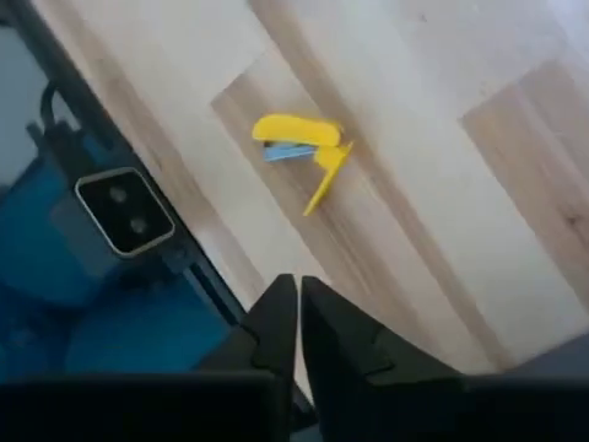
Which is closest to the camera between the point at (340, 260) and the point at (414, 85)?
The point at (414, 85).

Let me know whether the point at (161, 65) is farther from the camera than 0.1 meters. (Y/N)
Y.

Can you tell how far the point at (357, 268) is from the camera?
0.201 meters.

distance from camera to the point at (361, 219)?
0.193 meters.

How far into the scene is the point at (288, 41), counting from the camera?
0.180 meters.

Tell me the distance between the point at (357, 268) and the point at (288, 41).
0.111 meters.

